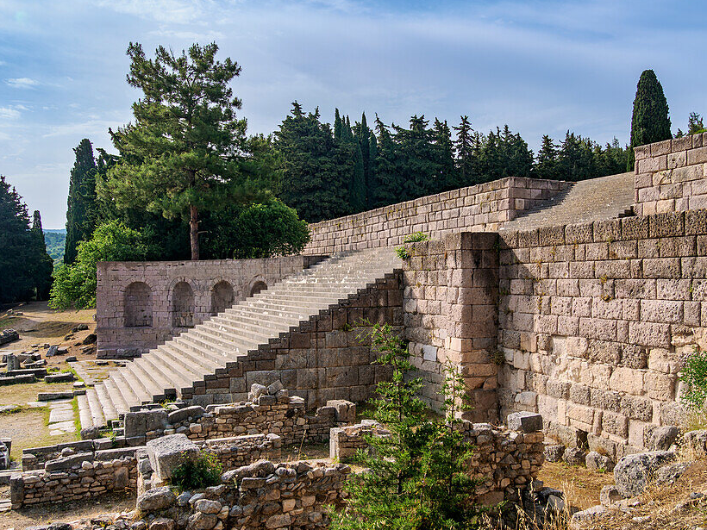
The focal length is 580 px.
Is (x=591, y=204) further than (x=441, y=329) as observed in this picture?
Yes

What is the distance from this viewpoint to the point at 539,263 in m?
8.74

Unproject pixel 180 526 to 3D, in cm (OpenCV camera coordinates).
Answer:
(-156, 239, 538)

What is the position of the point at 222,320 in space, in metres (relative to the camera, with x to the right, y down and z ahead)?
(-3.77, 1.61, 17.18)

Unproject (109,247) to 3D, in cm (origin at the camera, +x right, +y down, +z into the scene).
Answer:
(-1008, -71, 2503)

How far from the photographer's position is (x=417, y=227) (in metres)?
17.9

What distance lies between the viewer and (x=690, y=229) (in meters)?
6.48

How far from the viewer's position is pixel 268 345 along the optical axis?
11.3 metres

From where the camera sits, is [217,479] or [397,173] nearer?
[217,479]

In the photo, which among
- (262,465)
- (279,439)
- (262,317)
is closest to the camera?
(262,465)

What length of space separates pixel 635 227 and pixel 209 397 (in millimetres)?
7899

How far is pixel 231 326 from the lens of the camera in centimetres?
1602

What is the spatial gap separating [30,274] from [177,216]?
21.0 m

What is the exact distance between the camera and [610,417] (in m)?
7.30

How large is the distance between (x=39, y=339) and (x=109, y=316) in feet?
26.3

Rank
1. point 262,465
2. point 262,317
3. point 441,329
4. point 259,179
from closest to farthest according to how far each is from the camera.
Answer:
point 262,465 → point 441,329 → point 262,317 → point 259,179

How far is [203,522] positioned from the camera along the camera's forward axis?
5.40 m

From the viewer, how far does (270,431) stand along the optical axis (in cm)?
962

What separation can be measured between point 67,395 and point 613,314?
13354mm

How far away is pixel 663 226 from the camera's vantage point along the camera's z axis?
679 centimetres

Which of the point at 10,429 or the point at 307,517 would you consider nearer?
the point at 307,517

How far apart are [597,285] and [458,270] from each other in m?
2.54

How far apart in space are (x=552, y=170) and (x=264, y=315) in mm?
22553
